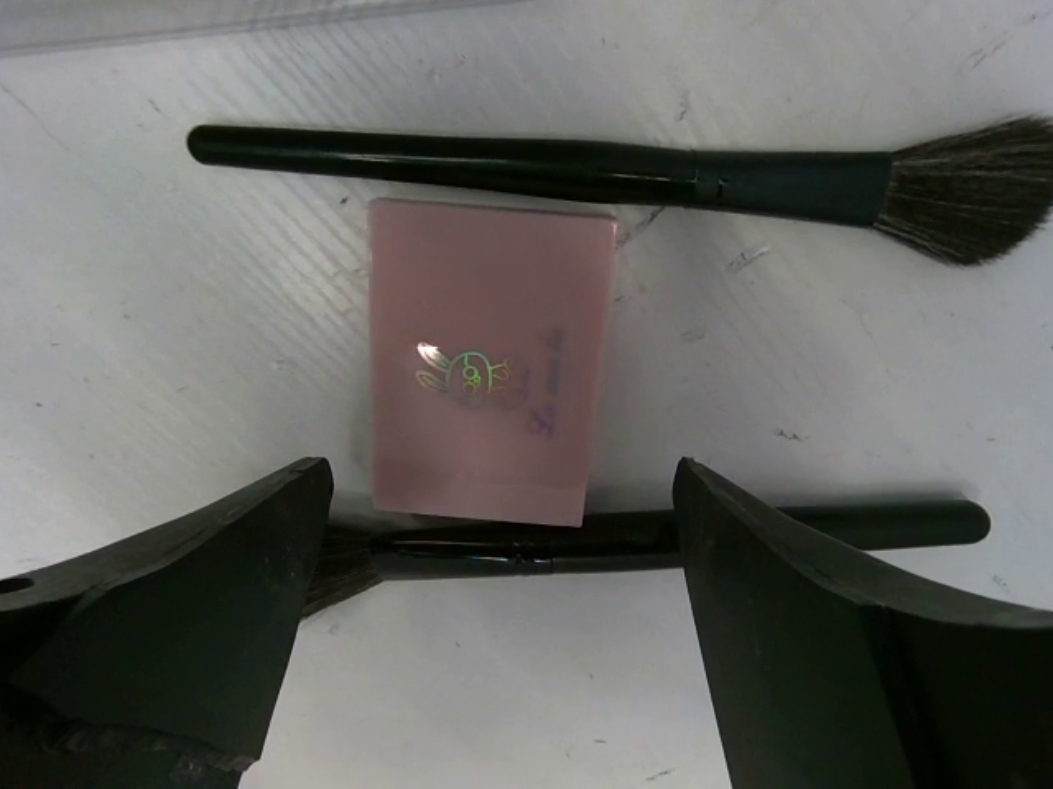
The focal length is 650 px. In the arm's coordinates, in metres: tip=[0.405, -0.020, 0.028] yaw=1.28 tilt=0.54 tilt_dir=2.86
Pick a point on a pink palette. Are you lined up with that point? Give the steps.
Pink palette: pixel (487, 296)
Where the gripper would land: (500, 466)
Error right in the picture ≈ -0.003 m
Error up in the picture ≈ 0.041 m
Picture right, in the arm's axes = (cos(yaw), sin(yaw)) = (cos(1.28), sin(1.28)) = (0.287, 0.958)
Picture up, in the arm's axes = (-sin(yaw), cos(yaw)) = (-0.958, 0.287)
Move = error right × picture right + error up × picture up = -0.003 × (0.287, 0.958) + 0.041 × (-0.958, 0.287) = (-0.040, 0.009) m
Target = tip + move = (0.405, -0.020) + (-0.040, 0.009) = (0.365, -0.011) m
Length of the move = √((-0.040)² + 0.009²) = 0.041 m
Lined up (within 0.02 m)? 0.041 ≥ 0.02, so no
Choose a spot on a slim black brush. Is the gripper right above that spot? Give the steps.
Slim black brush: pixel (960, 198)
Where the gripper would land: (500, 466)
Error right in the picture ≈ 0.094 m
Error up in the picture ≈ 0.063 m
Picture right, in the arm's axes = (cos(yaw), sin(yaw)) = (cos(1.28), sin(1.28)) = (0.287, 0.958)
Picture up, in the arm's axes = (-sin(yaw), cos(yaw)) = (-0.958, 0.287)
Move = error right × picture right + error up × picture up = 0.094 × (0.287, 0.958) + 0.063 × (-0.958, 0.287) = (-0.033, 0.108) m
Target = tip + move = (0.405, -0.020) + (-0.033, 0.108) = (0.372, 0.088) m
Length of the move = √((-0.033)² + 0.108²) = 0.113 m
Lined up (within 0.02 m)? 0.113 ≥ 0.02, so no
